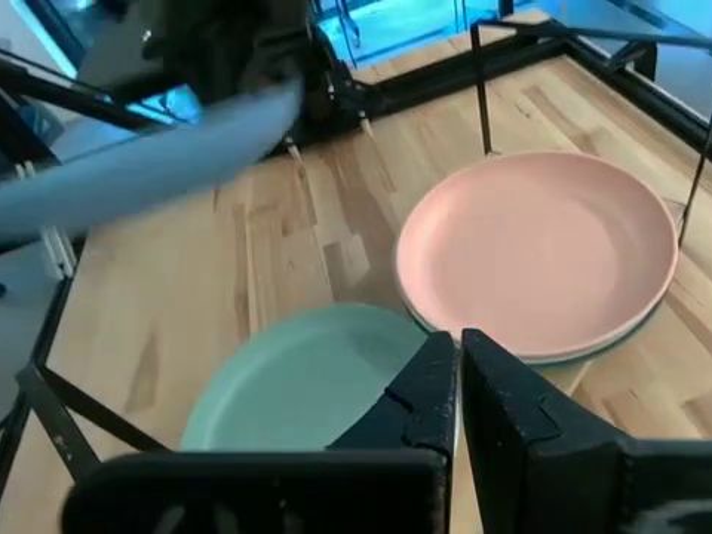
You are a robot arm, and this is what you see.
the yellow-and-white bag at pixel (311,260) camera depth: yellow-and-white bag not visible
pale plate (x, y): (549,252)
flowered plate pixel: no flowered plate visible
